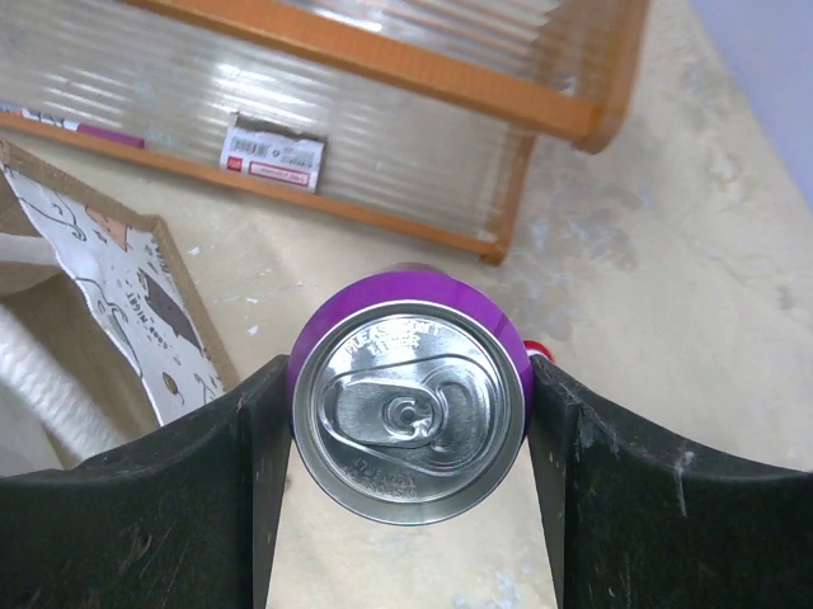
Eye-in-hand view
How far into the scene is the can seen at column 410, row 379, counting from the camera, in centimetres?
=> 12.0 cm
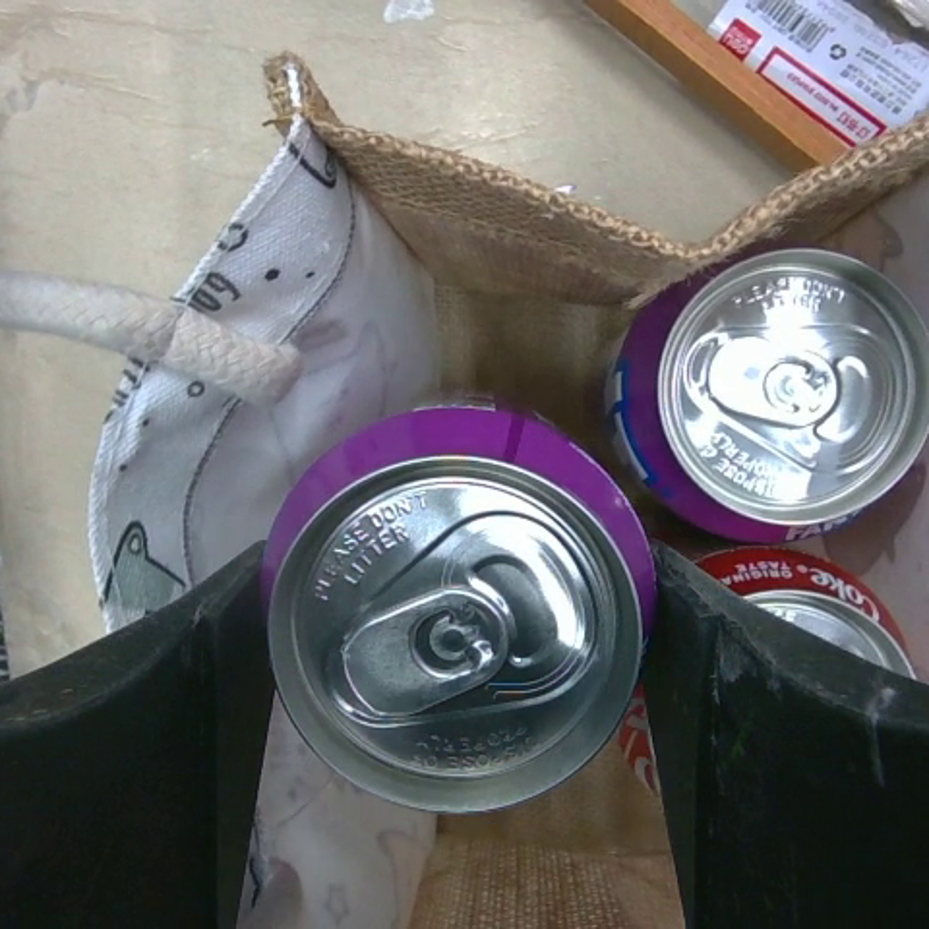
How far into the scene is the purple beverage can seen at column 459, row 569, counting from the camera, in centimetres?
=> 10.5 cm
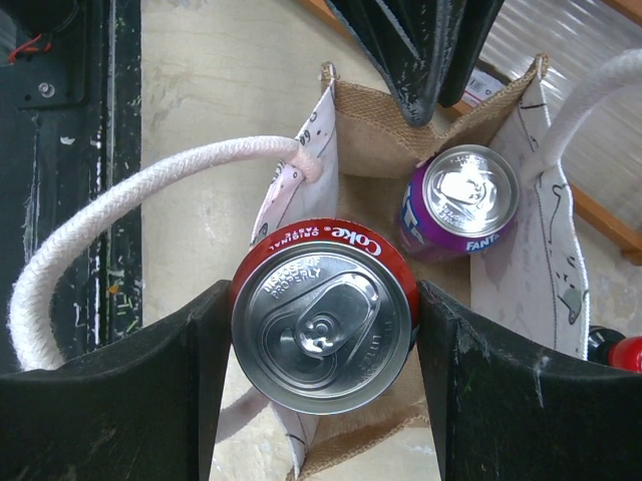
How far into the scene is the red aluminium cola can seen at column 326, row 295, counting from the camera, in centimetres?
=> 11.5 cm
